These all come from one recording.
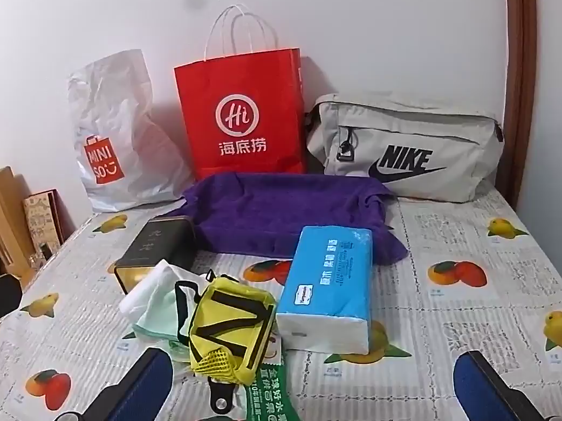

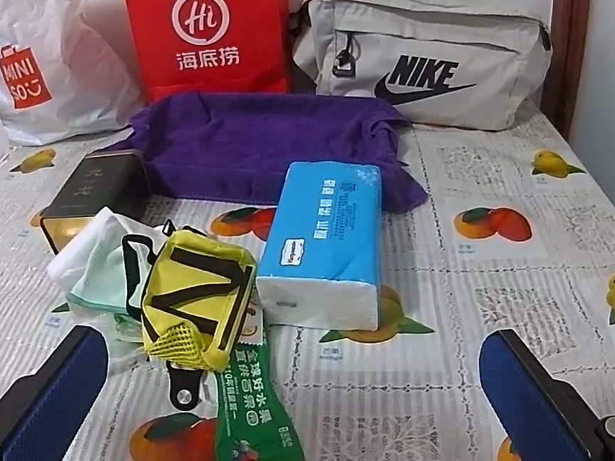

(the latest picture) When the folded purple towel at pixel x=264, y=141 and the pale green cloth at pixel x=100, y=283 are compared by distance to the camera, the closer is the pale green cloth.
